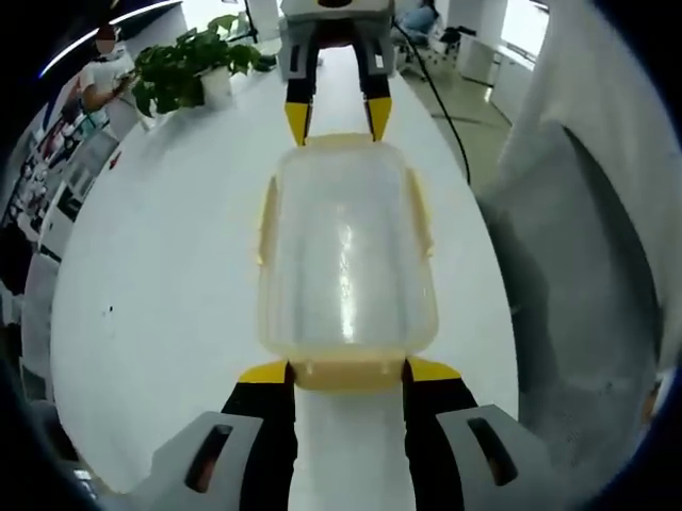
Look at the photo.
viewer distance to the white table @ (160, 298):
22.7 cm.
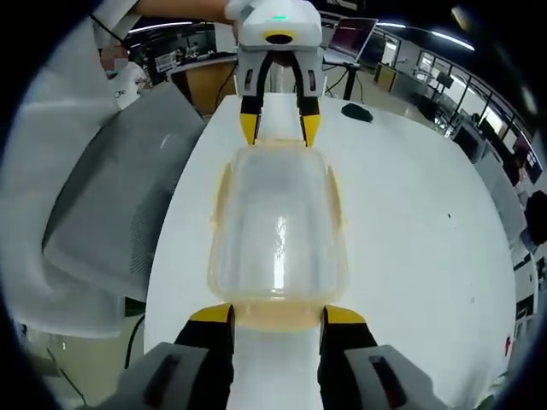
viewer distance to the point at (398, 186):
31.1 cm.
